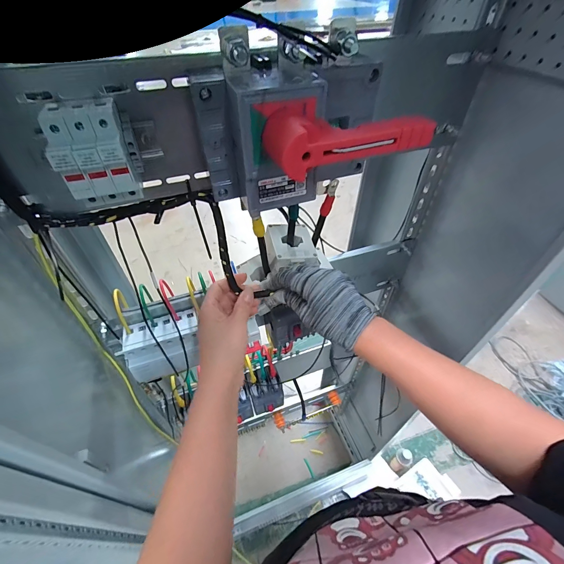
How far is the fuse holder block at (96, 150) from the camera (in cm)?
26.1
